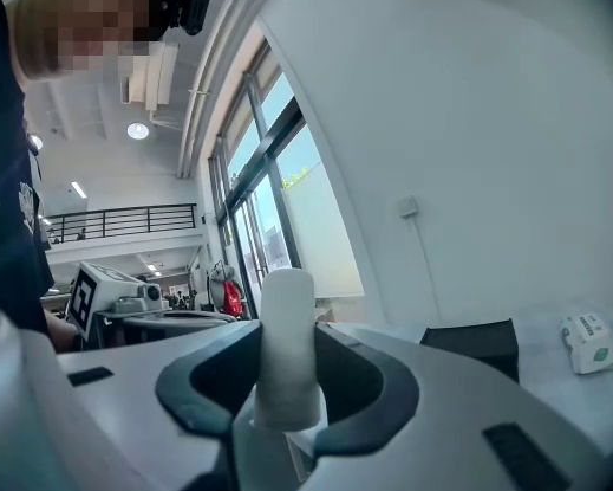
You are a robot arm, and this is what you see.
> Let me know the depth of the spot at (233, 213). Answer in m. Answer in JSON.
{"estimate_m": 3.161}
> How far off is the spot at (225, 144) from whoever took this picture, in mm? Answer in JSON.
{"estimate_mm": 3359}
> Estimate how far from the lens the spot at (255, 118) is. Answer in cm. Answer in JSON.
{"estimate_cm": 217.1}
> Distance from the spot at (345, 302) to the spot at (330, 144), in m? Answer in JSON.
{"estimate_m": 1.321}
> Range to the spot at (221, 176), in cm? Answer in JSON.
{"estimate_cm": 347.2}
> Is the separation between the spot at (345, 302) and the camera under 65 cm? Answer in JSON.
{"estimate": false}
